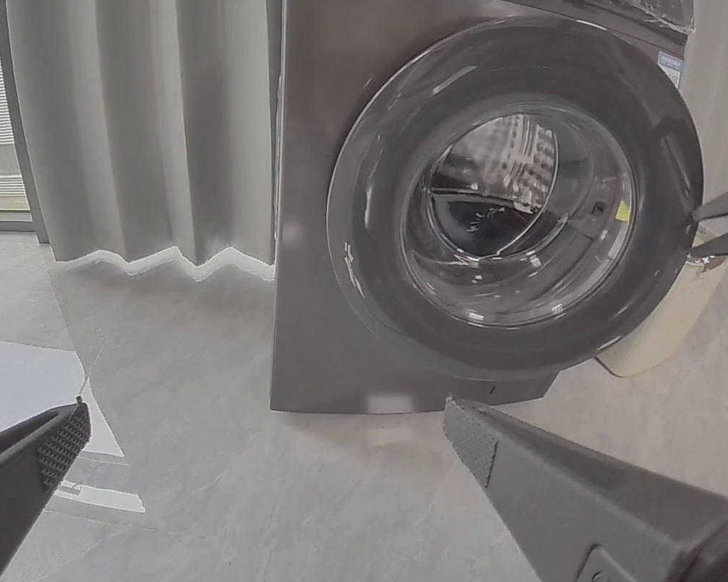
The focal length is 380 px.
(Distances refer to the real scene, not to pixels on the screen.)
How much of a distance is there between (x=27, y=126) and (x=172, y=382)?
75.6 cm

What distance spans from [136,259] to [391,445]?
0.850 meters

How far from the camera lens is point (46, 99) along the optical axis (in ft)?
2.087

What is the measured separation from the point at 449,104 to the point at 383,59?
9.6cm

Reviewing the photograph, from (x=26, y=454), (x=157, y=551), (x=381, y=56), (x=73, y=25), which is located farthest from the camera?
(x=73, y=25)

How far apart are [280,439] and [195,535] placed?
0.738 feet

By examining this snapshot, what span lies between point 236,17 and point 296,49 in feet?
1.777

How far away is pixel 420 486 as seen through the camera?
660 millimetres

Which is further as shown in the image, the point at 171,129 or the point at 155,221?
the point at 155,221

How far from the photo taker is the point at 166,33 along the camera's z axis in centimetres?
64.4

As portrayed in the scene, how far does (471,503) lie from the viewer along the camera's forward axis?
2.121ft

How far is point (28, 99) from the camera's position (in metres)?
0.603

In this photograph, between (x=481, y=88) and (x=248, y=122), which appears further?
(x=248, y=122)

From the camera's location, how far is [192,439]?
2.066ft

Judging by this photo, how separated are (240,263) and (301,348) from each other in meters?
0.573

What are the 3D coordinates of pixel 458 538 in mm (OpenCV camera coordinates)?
(172, 406, 592)

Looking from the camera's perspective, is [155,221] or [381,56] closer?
[381,56]

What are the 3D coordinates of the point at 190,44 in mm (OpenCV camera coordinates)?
(-369, -554, 667)

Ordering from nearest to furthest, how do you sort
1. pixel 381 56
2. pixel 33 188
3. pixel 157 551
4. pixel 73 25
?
pixel 381 56 → pixel 157 551 → pixel 73 25 → pixel 33 188

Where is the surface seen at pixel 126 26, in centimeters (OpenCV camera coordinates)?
(-52.6, -61.0, 61.2)

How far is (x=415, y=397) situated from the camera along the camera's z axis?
73.2 centimetres

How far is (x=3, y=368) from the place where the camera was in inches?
23.42

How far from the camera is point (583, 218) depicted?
1.830ft
